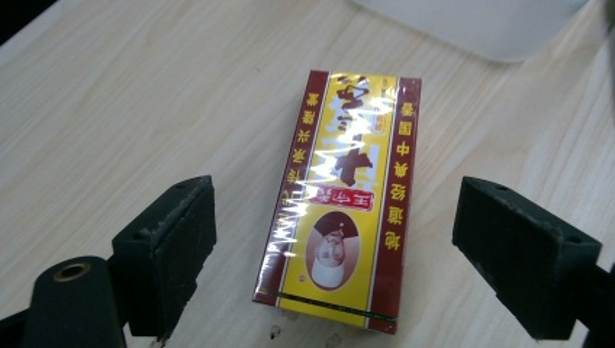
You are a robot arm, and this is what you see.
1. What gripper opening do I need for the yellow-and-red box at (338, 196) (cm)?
around 5.8cm
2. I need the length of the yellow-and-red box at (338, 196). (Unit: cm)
around 11.8cm
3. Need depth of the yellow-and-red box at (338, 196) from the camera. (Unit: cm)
around 14.2cm
